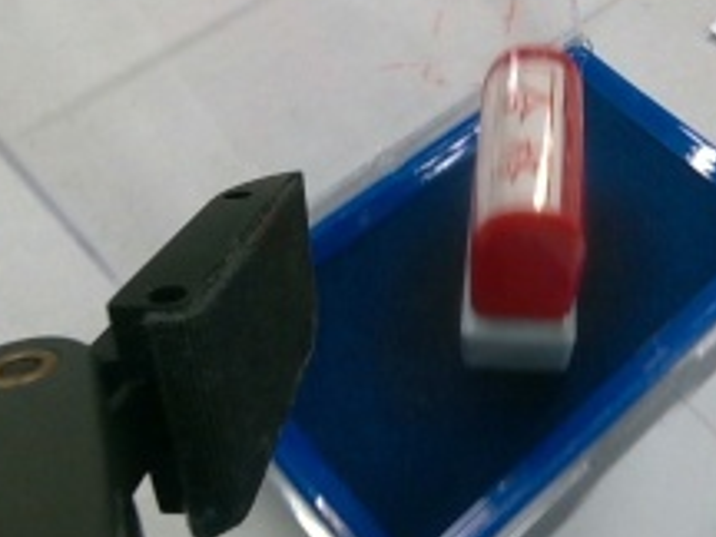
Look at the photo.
is the red-and-white stamp at (525, 210) further away than 8 centimetres from cam
Yep.
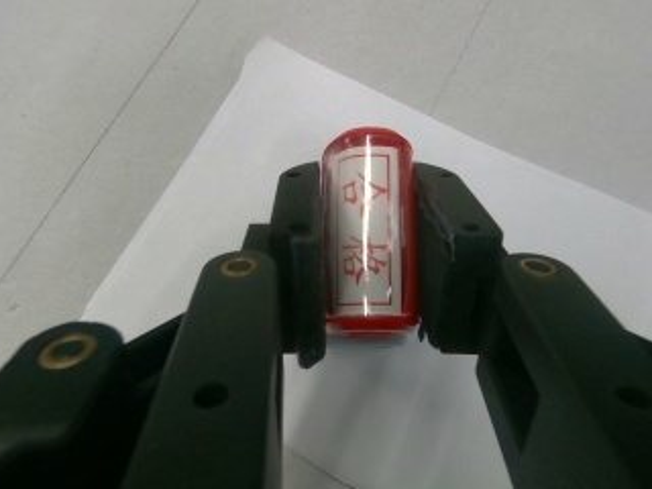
is the spot at pixel (595, 308) further away than 3 centimetres from cam
Yep.
